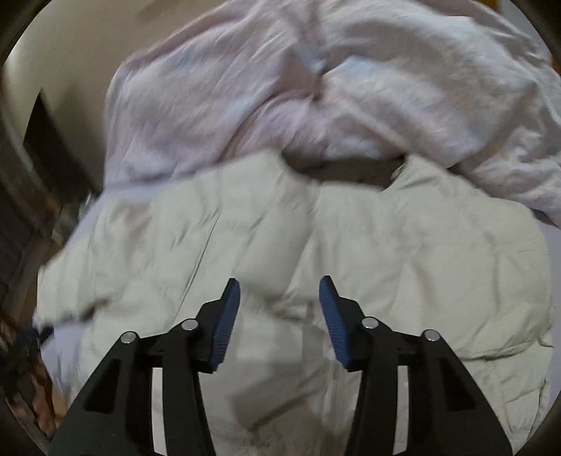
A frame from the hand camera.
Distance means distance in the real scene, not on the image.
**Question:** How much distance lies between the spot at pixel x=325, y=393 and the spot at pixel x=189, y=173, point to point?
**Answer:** 37.8 centimetres

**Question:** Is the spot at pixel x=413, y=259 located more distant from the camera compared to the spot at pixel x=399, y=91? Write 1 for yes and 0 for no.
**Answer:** 0

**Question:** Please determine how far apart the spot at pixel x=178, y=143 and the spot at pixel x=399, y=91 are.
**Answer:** 36.4 centimetres

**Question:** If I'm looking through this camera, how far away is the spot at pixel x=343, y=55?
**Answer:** 22.7 centimetres

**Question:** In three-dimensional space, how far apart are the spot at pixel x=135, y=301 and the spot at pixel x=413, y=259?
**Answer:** 25.4 centimetres

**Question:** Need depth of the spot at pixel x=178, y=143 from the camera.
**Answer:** 34.2 centimetres

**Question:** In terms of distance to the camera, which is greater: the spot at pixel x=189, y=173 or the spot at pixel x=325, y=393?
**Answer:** the spot at pixel x=189, y=173

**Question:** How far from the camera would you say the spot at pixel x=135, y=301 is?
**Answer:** 15.6 centimetres

